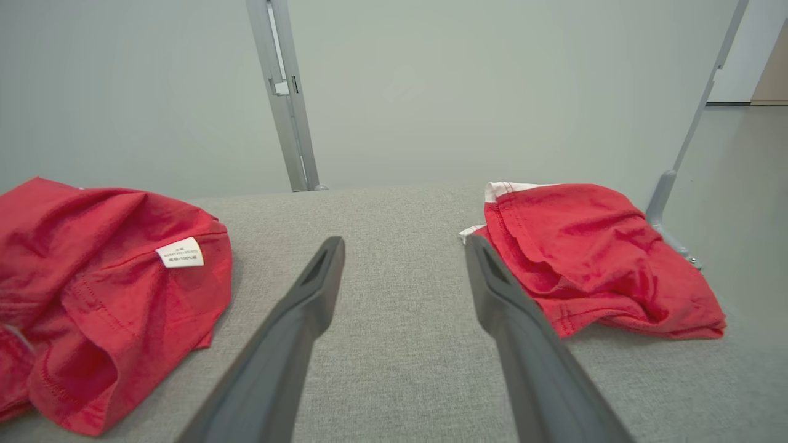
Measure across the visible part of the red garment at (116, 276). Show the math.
True size ≈ 15.9 cm
Opposite edges: (116, 188), (116, 422)
Size in pixels = 422 − 188 = 234 px
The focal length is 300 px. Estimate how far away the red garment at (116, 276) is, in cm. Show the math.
Distance = focal length × true size ÷ size in pixels = 300 × 15.9 ÷ 234 = 20.4 cm
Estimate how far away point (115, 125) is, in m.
0.678
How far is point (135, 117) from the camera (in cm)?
67.2
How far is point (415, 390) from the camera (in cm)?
19.6
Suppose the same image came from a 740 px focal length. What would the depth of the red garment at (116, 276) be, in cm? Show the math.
Distance = focal length × true size ÷ size in pixels = 740 × 15.9 ÷ 234 = 50.3 cm
